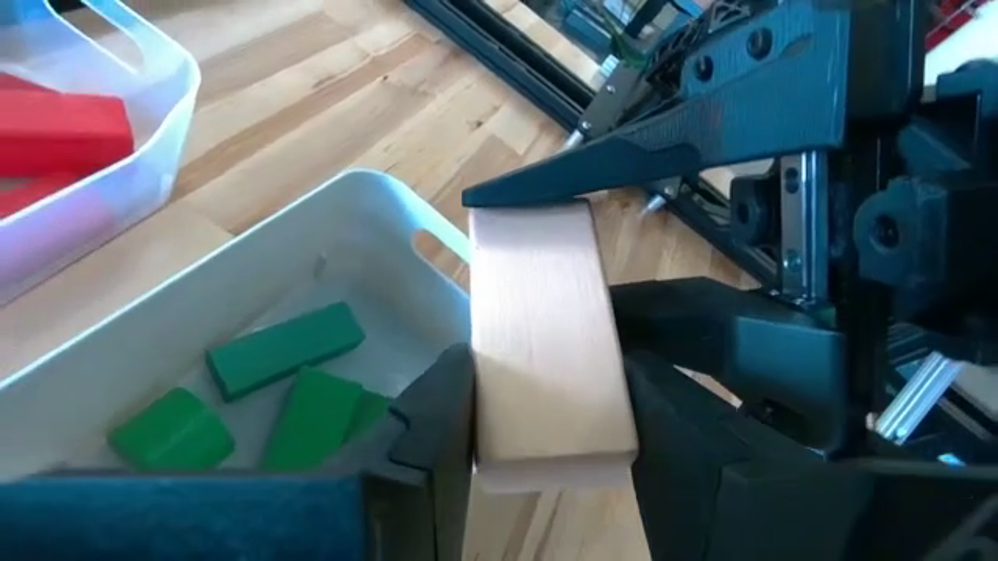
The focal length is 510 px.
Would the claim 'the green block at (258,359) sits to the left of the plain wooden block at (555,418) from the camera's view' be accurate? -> yes
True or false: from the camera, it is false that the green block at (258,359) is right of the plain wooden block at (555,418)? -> true
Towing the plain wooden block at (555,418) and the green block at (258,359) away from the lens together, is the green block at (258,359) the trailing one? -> no
